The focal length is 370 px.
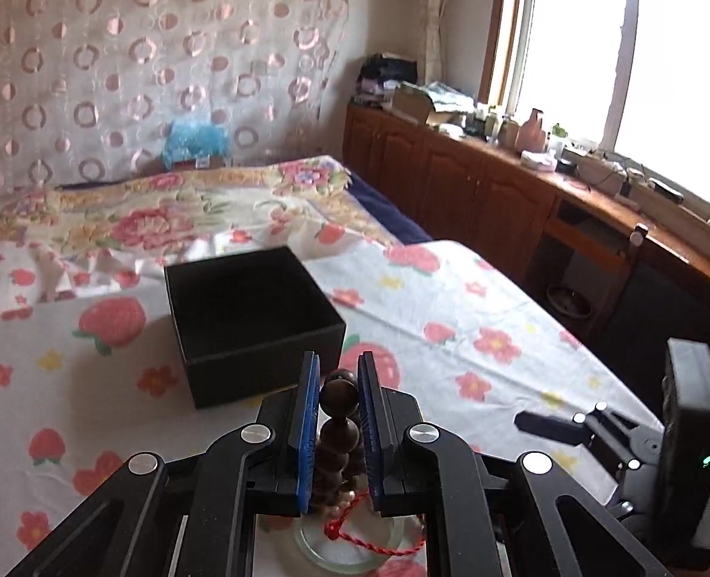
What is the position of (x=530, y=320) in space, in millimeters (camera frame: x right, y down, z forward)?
(219, 41, 422)

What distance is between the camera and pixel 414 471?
0.07 metres

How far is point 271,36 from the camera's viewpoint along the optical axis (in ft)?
5.48

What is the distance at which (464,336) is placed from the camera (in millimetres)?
381

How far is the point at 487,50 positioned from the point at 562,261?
121.4 centimetres

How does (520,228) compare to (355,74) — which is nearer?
(520,228)

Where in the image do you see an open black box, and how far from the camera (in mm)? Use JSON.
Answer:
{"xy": [251, 319], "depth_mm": 346}

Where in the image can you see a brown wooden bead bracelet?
[337, 439]

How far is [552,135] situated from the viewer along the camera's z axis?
1.43 meters

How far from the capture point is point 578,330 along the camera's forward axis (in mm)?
1432

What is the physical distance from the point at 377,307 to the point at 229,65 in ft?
6.32

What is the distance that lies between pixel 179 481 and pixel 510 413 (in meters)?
0.30

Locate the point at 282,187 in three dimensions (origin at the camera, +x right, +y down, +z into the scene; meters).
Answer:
(-0.276, -0.387, 1.353)

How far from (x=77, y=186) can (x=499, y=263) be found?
1785 millimetres

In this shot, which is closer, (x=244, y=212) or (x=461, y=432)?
(x=461, y=432)

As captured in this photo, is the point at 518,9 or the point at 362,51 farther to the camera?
the point at 362,51

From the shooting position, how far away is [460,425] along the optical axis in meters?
0.29

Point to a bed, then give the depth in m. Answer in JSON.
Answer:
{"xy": [173, 212], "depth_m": 1.088}

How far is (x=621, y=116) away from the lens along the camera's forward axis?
4.041 ft

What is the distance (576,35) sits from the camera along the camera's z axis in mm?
1292
